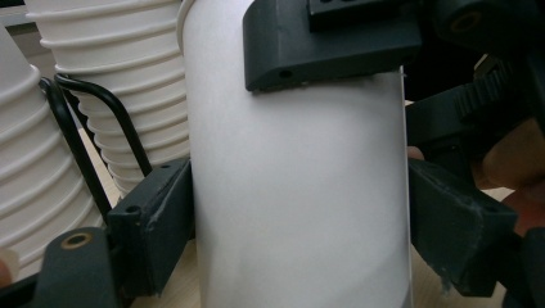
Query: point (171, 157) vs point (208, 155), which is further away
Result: point (171, 157)
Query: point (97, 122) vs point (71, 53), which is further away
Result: point (97, 122)
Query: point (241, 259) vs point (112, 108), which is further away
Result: point (112, 108)
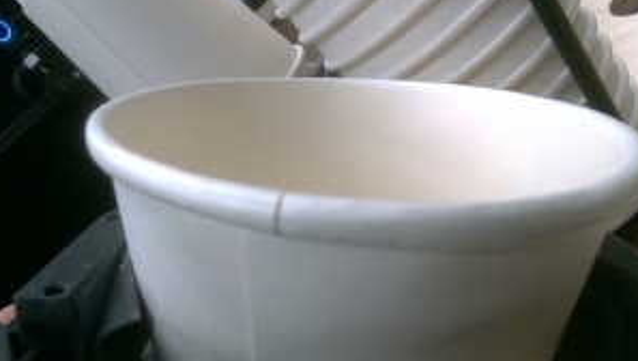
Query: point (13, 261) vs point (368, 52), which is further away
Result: point (13, 261)
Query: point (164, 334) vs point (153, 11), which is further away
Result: point (153, 11)
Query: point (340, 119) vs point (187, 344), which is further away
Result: point (340, 119)
